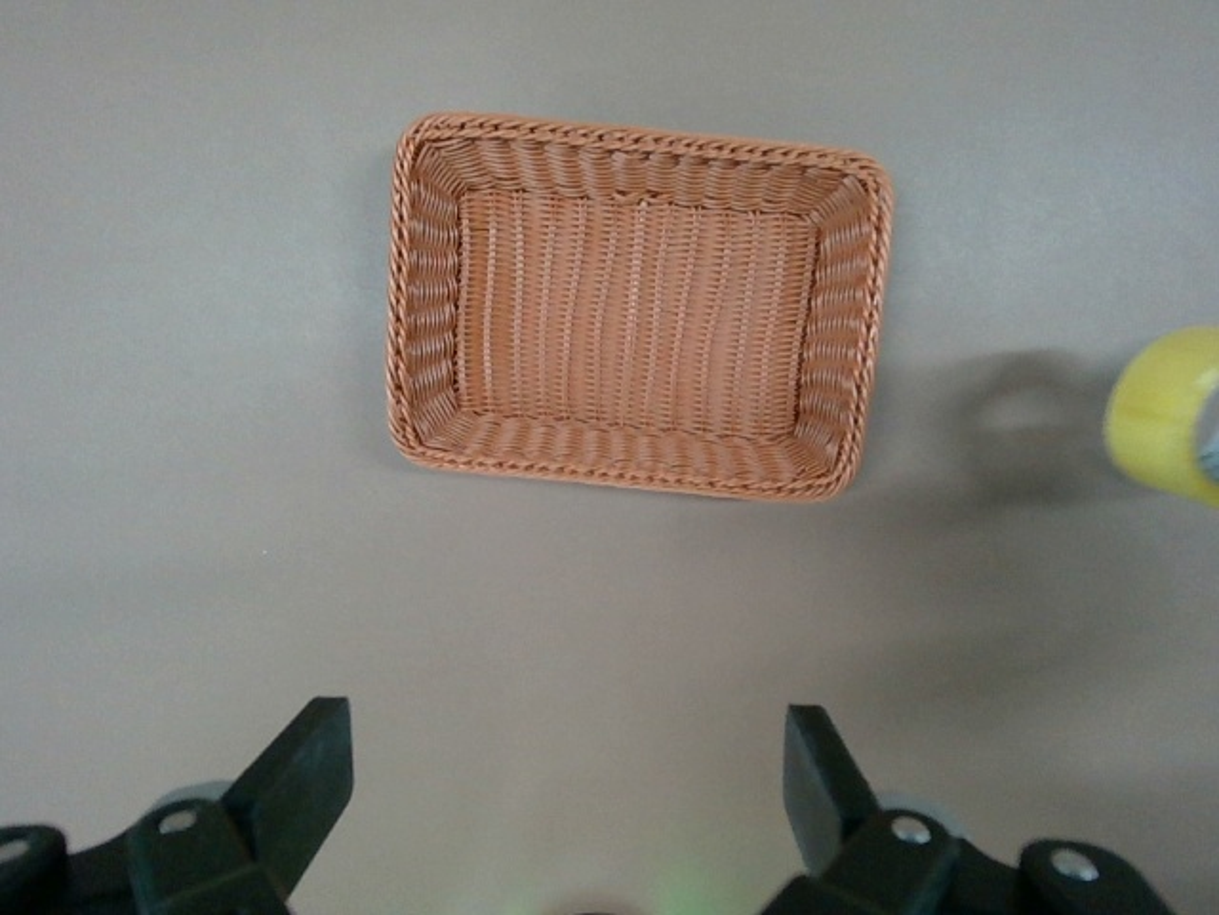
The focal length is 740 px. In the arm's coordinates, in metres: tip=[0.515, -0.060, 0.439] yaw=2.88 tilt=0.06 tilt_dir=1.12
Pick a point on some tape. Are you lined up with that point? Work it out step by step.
Tape: pixel (1168, 414)
Going straight down, the gripper lands at: (605, 488)
Error right in the picture ≈ 0.292 m
Error up in the picture ≈ 0.050 m
Picture right, in the arm's axes = (cos(yaw), sin(yaw)) = (cos(2.88), sin(2.88)) = (-0.966, 0.259)
Picture up, in the arm's axes = (-sin(yaw), cos(yaw)) = (-0.259, -0.966)
Move = error right × picture right + error up × picture up = 0.292 × (-0.966, 0.259) + 0.050 × (-0.259, -0.966) = (-0.295, 0.027) m
New position = tip + move = (0.515, -0.060) + (-0.295, 0.027) = (0.220, -0.033) m
Length of the move = √((-0.295)² + 0.027²) = 0.296 m
Lined up (within 0.02 m)? 0.296 ≥ 0.02, so no
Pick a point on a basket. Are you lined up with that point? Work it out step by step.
Basket: pixel (639, 302)
Going straight down, the gripper lands at: (605, 488)
Error right in the picture ≈ 0.025 m
Error up in the picture ≈ 0.123 m
Picture right, in the arm's axes = (cos(yaw), sin(yaw)) = (cos(2.88), sin(2.88)) = (-0.966, 0.259)
Picture up, in the arm's axes = (-sin(yaw), cos(yaw)) = (-0.259, -0.966)
Move = error right × picture right + error up × picture up = 0.025 × (-0.966, 0.259) + 0.123 × (-0.259, -0.966) = (-0.056, -0.112) m
New position = tip + move = (0.515, -0.060) + (-0.056, -0.112) = (0.459, -0.172) m
Length of the move = √((-0.056)² + (-0.112)²) = 0.125 m
Lined up (within 0.02 m)? 0.125 ≥ 0.02, so no
